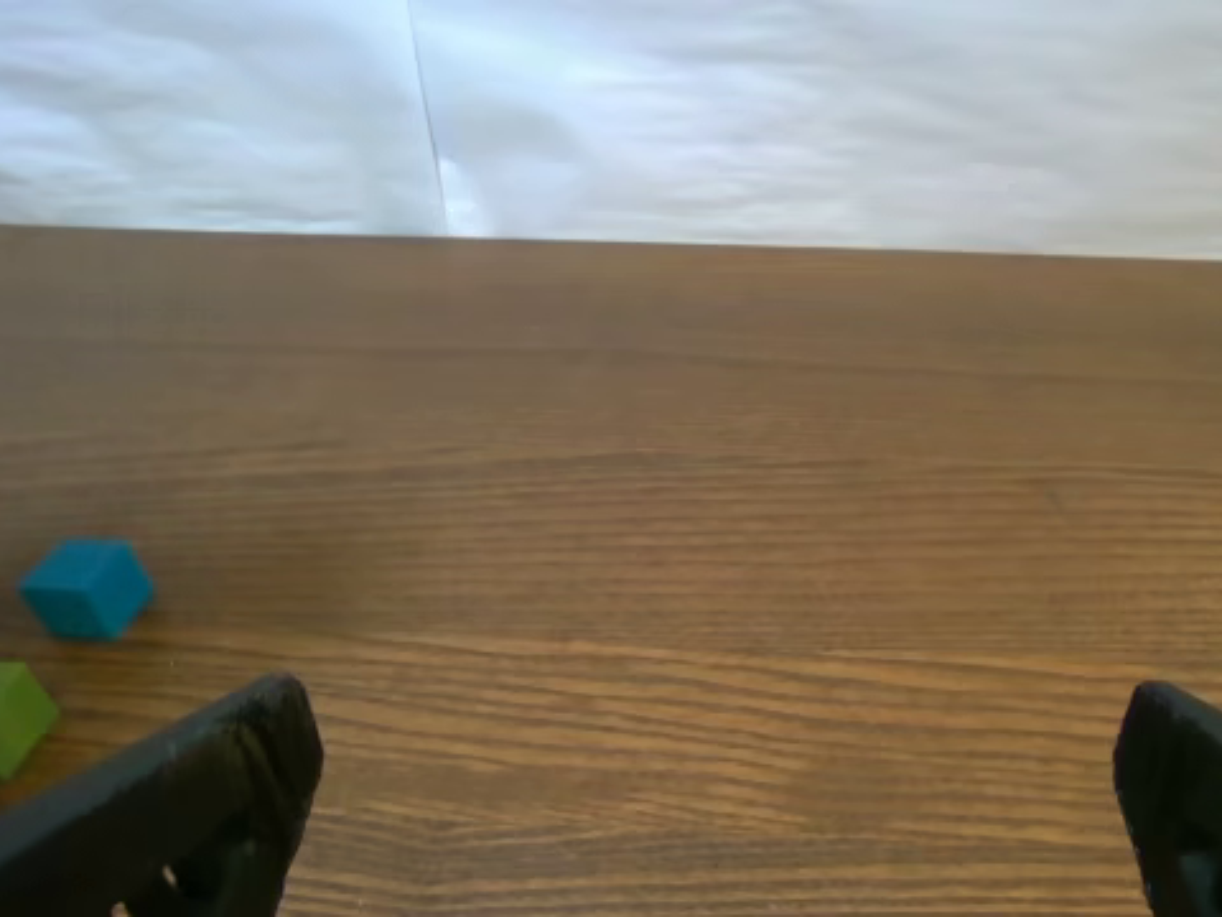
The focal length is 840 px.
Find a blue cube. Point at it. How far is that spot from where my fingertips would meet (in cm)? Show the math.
Where the fingertips would meet: pixel (716, 723), depth ≈ 9.9 cm
Blue cube: pixel (87, 587), depth ≈ 30.2 cm
Ahead = object depth - fingertip depth = 30.2 - 9.9 = 20.3 cm
Right of the fingertips ≈ -22.9 cm
Down from the fingertips ≈ 1.3 cm
Distance = sqrt(ahead^2 + right^2 + down^2) = sqrt(20.3^2 + (-22.9)^2 + 1.3^2) = 30.6 cm
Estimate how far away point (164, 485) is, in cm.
38.8
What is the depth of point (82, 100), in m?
0.580
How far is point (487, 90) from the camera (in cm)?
56.4
